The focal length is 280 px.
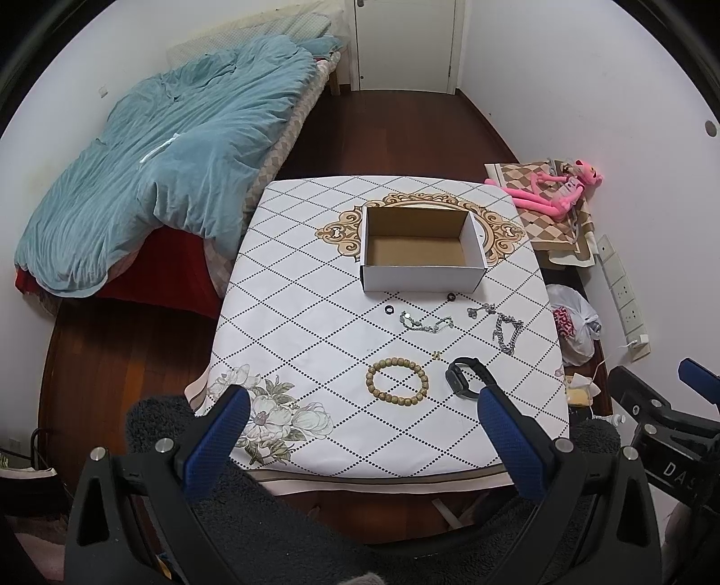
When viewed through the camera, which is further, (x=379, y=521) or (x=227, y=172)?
(x=379, y=521)

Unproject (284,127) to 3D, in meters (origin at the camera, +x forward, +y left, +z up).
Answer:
(0.691, 0.236, 0.545)

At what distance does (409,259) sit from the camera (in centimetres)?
45.4

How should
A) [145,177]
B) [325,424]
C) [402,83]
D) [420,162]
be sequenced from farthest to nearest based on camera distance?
[402,83] > [420,162] > [145,177] > [325,424]

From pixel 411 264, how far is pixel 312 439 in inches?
12.17

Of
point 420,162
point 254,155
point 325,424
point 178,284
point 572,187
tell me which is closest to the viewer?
point 325,424

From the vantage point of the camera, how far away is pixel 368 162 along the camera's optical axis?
1.312m

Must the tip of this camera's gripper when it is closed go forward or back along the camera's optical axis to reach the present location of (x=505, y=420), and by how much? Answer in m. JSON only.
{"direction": "back", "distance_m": 0.045}

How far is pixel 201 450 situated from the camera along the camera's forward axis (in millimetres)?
67

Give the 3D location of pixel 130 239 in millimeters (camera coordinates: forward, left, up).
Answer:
(402, 470, 135)

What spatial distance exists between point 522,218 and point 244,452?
1011mm

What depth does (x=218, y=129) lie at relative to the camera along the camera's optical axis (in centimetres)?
46.1

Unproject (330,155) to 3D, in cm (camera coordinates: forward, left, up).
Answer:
(136.3, 17.7, 83.6)

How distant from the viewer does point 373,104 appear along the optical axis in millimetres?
1721

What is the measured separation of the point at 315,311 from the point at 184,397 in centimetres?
26.1

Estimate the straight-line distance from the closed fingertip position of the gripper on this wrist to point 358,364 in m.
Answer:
0.252

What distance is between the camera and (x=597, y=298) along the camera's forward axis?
73.4 cm

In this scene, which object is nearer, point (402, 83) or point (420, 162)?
point (420, 162)

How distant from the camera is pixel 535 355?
368 mm

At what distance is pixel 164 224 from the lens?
445 millimetres

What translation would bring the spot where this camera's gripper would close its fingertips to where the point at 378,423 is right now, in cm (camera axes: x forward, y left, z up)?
(20.9, -2.1, -11.9)

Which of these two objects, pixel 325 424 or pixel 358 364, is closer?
pixel 325 424

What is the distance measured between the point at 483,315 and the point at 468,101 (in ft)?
7.183

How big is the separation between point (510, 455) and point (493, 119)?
2.007 meters

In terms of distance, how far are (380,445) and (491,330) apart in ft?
0.772

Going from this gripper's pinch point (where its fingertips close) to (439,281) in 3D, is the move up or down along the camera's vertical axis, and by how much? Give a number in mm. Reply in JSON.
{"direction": "up", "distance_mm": 71}

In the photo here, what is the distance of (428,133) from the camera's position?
1.470m
